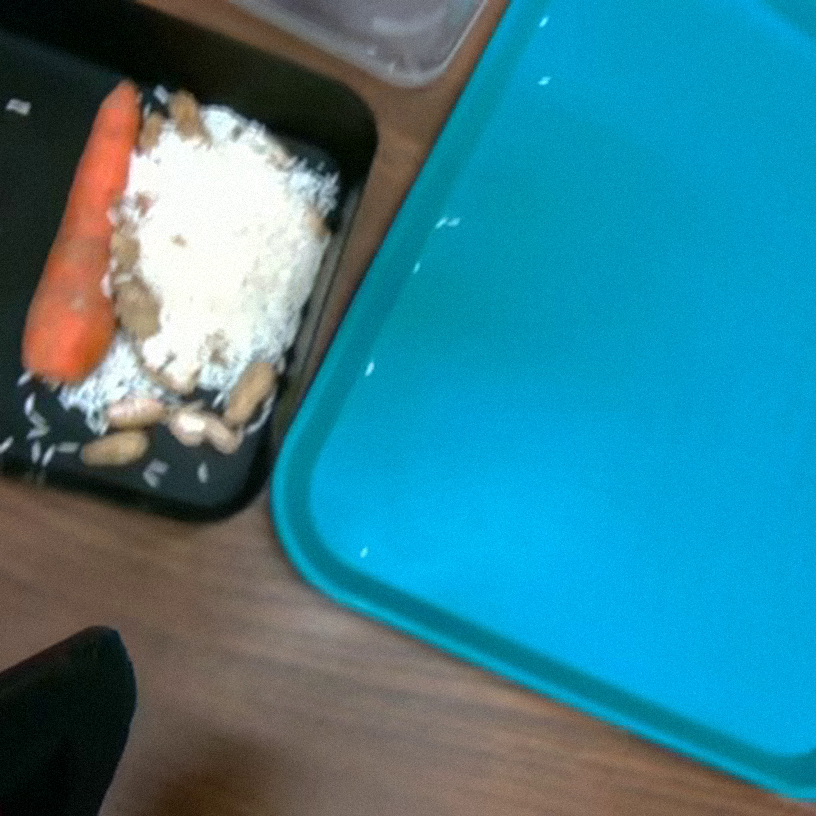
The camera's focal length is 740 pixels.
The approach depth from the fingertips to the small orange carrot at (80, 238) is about 199 mm.
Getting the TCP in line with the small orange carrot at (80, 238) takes 149 mm left and 10 mm up.
